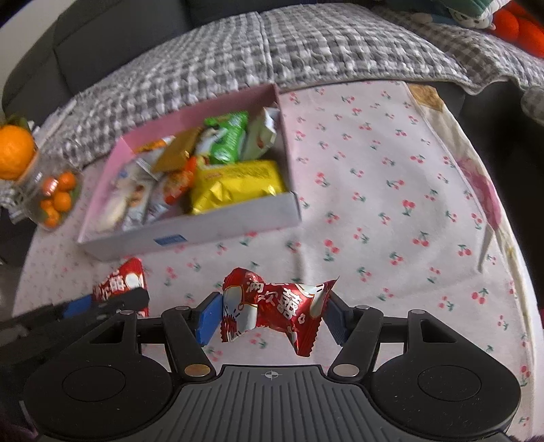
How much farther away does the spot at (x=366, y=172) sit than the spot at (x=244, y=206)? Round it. around 0.04 metres
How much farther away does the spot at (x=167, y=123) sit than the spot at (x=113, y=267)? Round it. around 0.06 metres
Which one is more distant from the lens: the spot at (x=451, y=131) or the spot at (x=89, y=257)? the spot at (x=89, y=257)
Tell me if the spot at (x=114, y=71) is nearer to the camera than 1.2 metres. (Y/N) Y
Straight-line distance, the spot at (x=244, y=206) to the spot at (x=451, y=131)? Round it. around 0.27 metres
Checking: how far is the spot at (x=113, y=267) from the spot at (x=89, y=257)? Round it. around 0.06 metres
